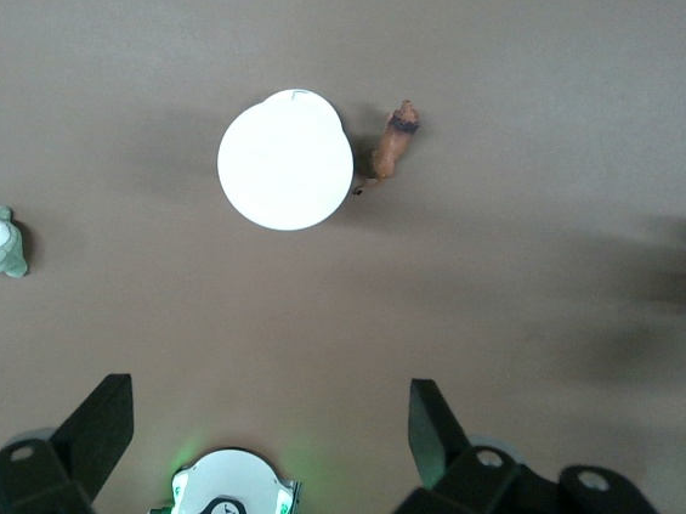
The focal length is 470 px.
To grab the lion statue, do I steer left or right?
right

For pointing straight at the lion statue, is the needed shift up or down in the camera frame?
up

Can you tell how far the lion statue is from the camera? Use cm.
56.1 cm

